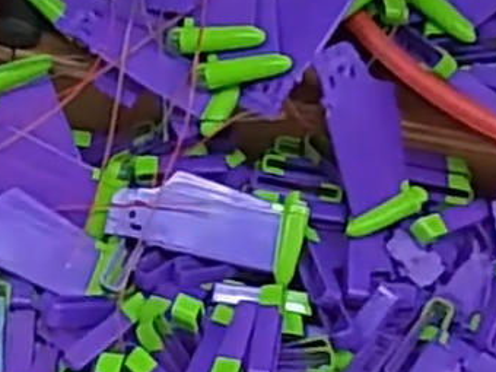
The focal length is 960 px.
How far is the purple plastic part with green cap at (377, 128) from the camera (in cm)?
44.1
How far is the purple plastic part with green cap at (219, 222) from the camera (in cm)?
44.6
